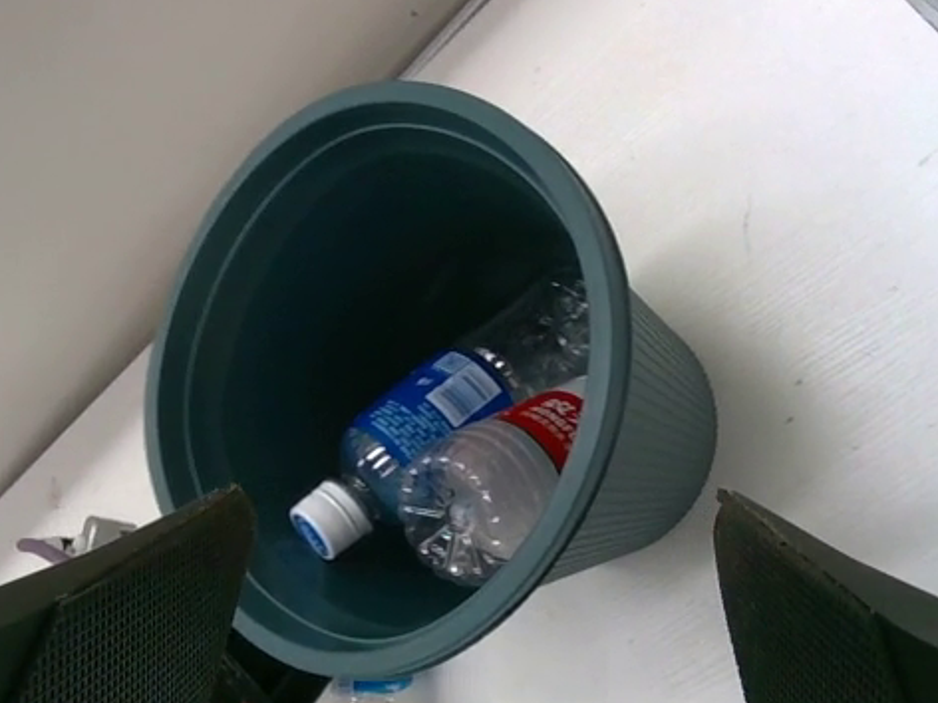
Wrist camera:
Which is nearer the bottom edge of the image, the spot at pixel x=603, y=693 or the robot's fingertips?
The spot at pixel x=603, y=693 is nearer the bottom of the image than the robot's fingertips.

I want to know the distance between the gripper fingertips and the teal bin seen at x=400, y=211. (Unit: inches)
Distance is 10.3 in.

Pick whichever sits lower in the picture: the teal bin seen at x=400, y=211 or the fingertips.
The fingertips are lower in the picture.

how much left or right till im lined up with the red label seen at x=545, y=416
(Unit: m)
From here, 0.019 m right.

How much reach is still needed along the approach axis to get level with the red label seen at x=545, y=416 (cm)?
13.2 cm forward.

